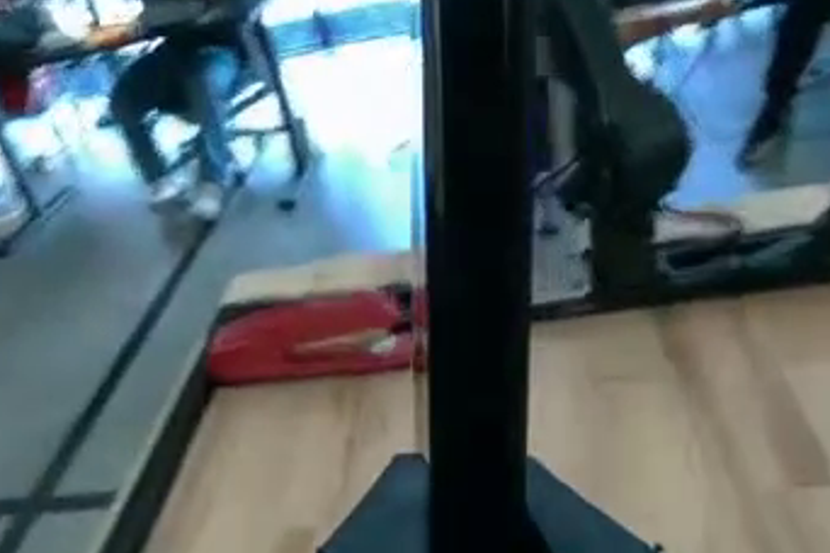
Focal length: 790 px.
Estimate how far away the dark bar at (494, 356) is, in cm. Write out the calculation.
Real size ≈ 1.0 cm
Edges: (431, 356), (529, 356)
Size in the image = 529 - 431 = 98 px
Depth = focal length · real size / size in the image = 790 · 1.0 / 98 = 8.1 cm
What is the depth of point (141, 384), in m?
2.387
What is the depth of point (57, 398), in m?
2.431
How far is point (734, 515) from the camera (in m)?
0.461
